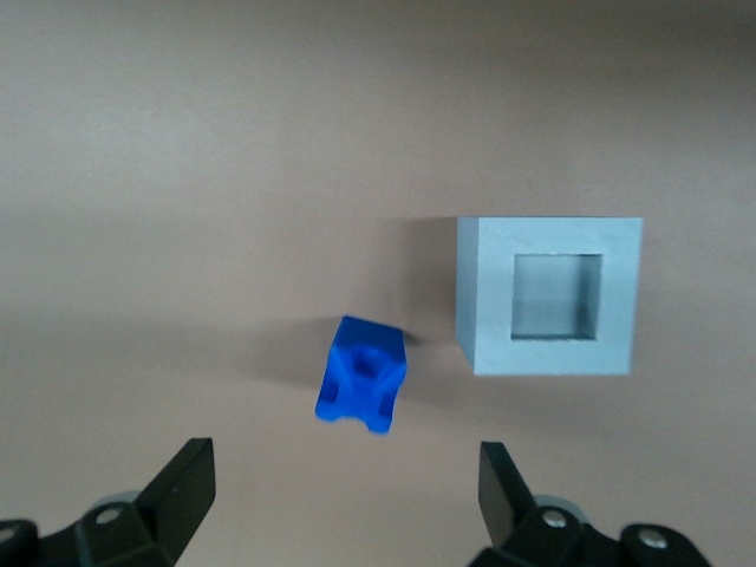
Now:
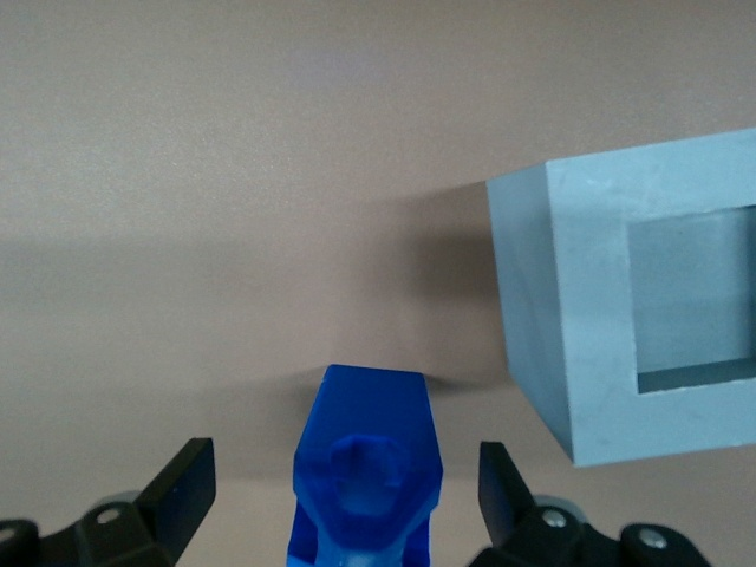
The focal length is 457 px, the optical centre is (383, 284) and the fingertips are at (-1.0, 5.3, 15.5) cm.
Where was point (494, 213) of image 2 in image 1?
[458, 236]
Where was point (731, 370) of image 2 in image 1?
[562, 337]
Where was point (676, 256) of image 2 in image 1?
[540, 275]
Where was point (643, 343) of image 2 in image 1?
[519, 318]
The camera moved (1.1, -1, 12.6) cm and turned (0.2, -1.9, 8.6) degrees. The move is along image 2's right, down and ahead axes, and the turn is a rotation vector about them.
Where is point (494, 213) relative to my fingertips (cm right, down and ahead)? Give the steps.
Match in image 1: (458, 236)
Lens distortion: small
Corrected for the turn = (458, 236) rotated by (-0.2, 1.9, -8.6) degrees = (466, 225)
Shift in x = 466 - 494 = -28 px
Pixels from centre = 466 - 383 = 83 px
Depth = (focal length · move right - pixels from centre · move ahead) / shift = (457 · 1.1 - 83 · 12.6) / (-28) = (502.7 - 1045.8) / (-28) = -543.1 / (-28) = 19.4 cm
Right of the camera = (x - centre x) · depth / focal length = (494 - 383) · 19.4 / 457 = 4.7 cm
Down from the camera = (y - centre y) · depth / focal length = (213 - 284) · 19.4 / 457 = -3.0 cm
From the fingertips = (right, down, depth) - fingertips = (4.7, -3.0, 19.4) - (-1.0, 5.3, 15.5) = (5.7, -8.3, 3.9) cm
Would closing now pinch that exact spot? no
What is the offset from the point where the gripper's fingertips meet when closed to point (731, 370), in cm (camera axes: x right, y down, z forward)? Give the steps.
Match in image 1: (562, 337)
Lens distortion: small
Corrected for the turn = (562, 337) rotated by (-0.2, 1.9, -8.6) degrees = (586, 310)
Shift in x = 586 - 731 = -145 px
Pixels from centre = 586 - 383 = 203 px
Depth = (focal length · move right - pixels from centre · move ahead) / shift = (457 · 1.1 - 203 · 12.6) / (-145) = (502.7 - 2557.8) / (-145) = -2055.1 / (-145) = 14.2 cm
Right of the camera ≈ 11.0 cm
Down from the camera ≈ 2.7 cm
From the fingertips = (right, down, depth) - fingertips = (11.0, 2.7, 14.2) - (-1.0, 5.3, 15.5) = (12.0, -2.6, -1.3) cm
Would closing now pinch that exact spot? no
